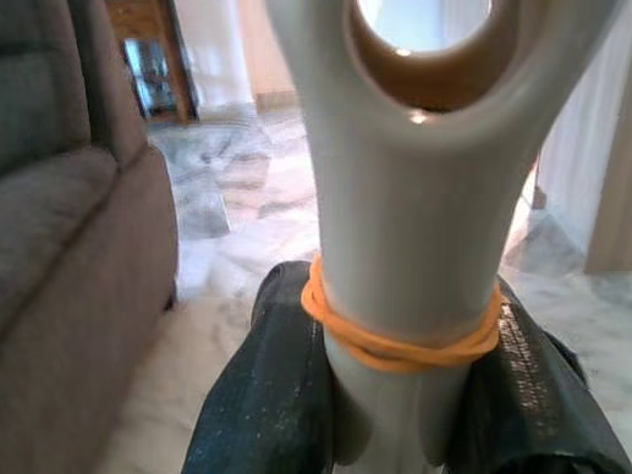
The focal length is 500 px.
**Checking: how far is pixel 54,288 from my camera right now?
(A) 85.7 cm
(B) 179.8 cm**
(A) 85.7 cm

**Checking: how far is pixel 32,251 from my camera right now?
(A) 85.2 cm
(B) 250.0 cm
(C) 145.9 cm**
(A) 85.2 cm

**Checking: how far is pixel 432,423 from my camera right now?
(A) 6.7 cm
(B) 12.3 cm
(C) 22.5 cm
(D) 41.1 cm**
(A) 6.7 cm

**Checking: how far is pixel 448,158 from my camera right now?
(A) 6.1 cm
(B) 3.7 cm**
(A) 6.1 cm

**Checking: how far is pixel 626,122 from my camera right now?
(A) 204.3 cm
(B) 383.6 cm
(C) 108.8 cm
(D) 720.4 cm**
(C) 108.8 cm

